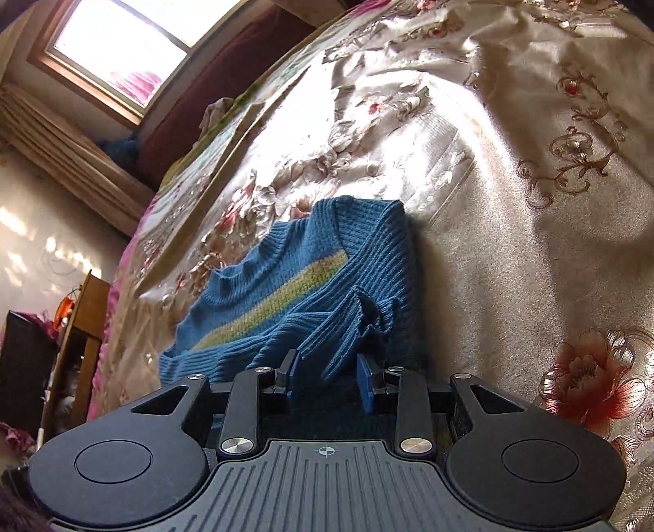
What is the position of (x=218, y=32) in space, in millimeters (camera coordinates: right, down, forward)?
(-738, -1680, 1436)

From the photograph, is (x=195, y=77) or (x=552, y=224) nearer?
(x=552, y=224)

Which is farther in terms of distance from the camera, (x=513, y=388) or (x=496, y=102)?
(x=496, y=102)

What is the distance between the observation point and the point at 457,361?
15.8 centimetres

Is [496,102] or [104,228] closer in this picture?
[496,102]

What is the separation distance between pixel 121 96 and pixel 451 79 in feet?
8.682

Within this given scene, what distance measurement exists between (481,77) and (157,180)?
2429mm

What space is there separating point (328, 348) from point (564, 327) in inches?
4.93

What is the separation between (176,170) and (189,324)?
3.489 feet

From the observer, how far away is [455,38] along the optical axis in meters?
0.298

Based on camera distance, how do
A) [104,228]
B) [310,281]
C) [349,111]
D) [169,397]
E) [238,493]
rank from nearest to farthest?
[238,493]
[169,397]
[310,281]
[349,111]
[104,228]

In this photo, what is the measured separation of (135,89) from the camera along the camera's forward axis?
1.769 meters

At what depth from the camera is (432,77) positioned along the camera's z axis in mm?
263

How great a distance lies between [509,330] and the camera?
0.467 ft

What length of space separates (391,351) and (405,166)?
0.177 metres

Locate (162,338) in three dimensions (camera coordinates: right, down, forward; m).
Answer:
(-0.274, 0.094, 0.446)

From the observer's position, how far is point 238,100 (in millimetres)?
974

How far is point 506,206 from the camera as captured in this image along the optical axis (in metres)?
0.161

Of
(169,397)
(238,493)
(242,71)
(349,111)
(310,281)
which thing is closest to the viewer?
(238,493)

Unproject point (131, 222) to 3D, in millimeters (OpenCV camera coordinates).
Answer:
(-1580, -481, 2044)

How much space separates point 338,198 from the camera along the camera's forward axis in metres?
0.268

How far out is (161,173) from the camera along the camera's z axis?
1.999 m

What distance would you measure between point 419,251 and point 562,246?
10.1 cm
